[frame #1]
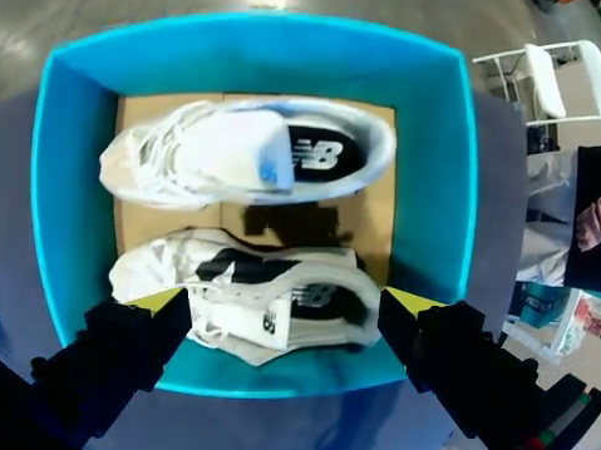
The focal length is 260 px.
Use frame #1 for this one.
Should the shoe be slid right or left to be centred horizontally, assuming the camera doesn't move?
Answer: Right.
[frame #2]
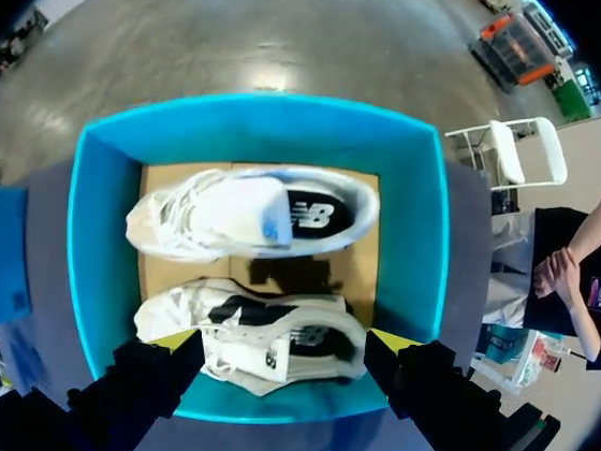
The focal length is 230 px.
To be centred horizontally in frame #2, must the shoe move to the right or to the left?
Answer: Right.
